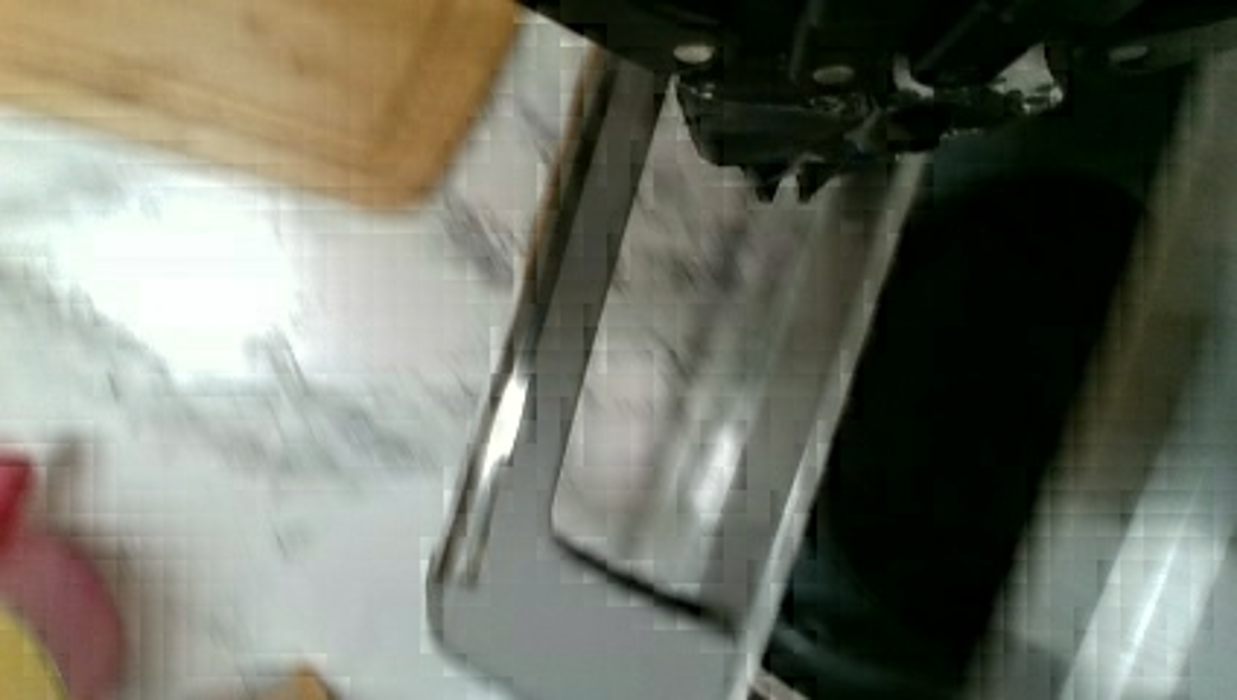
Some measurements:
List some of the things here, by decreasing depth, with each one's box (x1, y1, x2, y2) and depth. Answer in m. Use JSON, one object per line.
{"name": "wooden cutting board", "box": [0, 0, 516, 207], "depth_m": 0.311}
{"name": "red plastic object", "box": [0, 455, 123, 700], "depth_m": 0.272}

